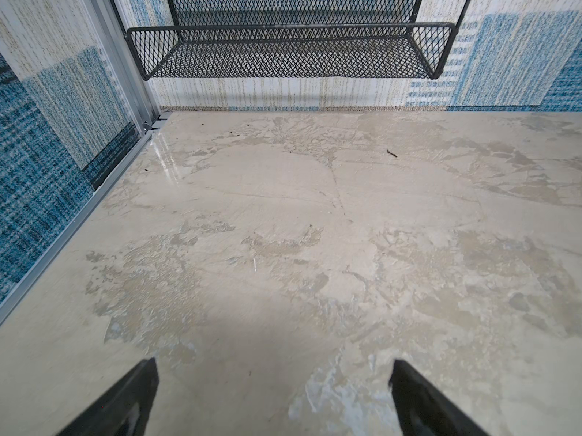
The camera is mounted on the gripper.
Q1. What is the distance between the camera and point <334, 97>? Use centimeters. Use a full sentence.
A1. Point <334, 97> sits 40.2 centimeters from the camera.

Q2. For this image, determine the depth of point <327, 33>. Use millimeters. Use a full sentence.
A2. Relative to the camera, point <327, 33> sits at a depth of 332 millimeters.

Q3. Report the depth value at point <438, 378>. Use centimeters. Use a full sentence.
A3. Point <438, 378> appears at a camera distance of 15.9 centimeters.

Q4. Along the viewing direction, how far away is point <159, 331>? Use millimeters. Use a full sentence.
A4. Measured from the camera, point <159, 331> is 172 millimeters away.

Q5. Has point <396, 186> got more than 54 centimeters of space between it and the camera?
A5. no

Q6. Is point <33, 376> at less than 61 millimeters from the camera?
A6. no

